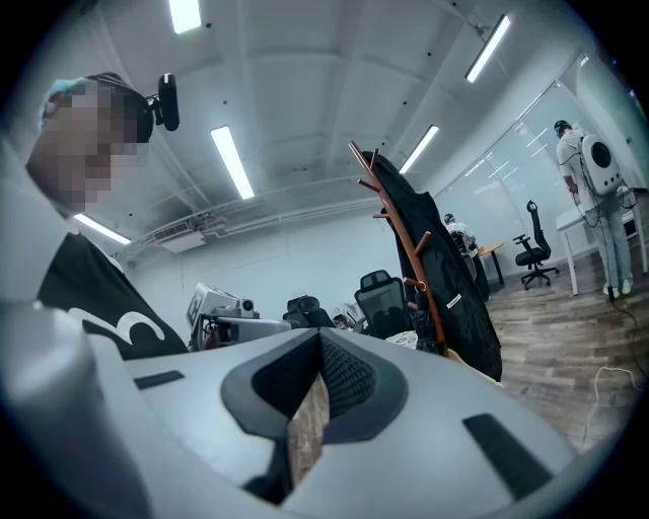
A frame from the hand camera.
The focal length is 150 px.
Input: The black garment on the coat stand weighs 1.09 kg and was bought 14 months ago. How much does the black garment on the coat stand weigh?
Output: 1.09 kg
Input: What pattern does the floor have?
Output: Wood-grain planks
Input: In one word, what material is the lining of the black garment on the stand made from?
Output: Can't tell
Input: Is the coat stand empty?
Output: No, a black garment is hanging on it.
Input: What's the distance from my viewpoint to the point at (423, 318) (m)?
Output: about 0.43 meters
